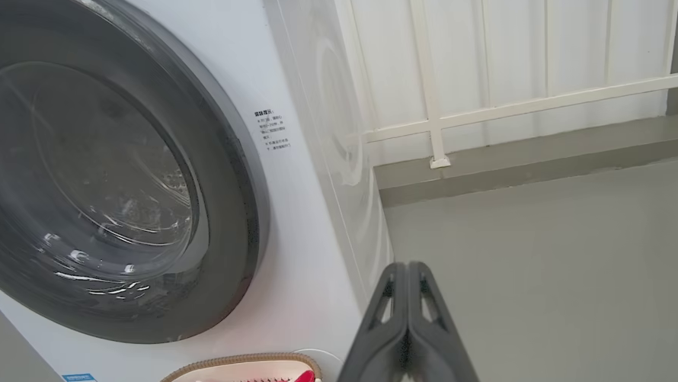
Depth comparison between the spot at pixel (555, 262) and the spot at pixel (568, 192): which is farther?
Answer: The spot at pixel (568, 192) is the farther one.
How far apart, point to point, are the spot at pixel (41, 352) and the spot at pixel (377, 120)?
Answer: 48.1 inches or so.
Between the spot at pixel (41, 352) and the spot at pixel (520, 58), what's closest to the camera?
Answer: The nearer one is the spot at pixel (41, 352).
Quick sanity check: the spot at pixel (382, 226) more than 63 inches out from the camera?
Answer: nope
How far does the spot at pixel (382, 226) sit from the spot at pixel (555, 262)?
Answer: Around 17.6 inches.
How far is the spot at pixel (577, 298) from where the picture was taken?
Answer: 28.5 inches, roughly.
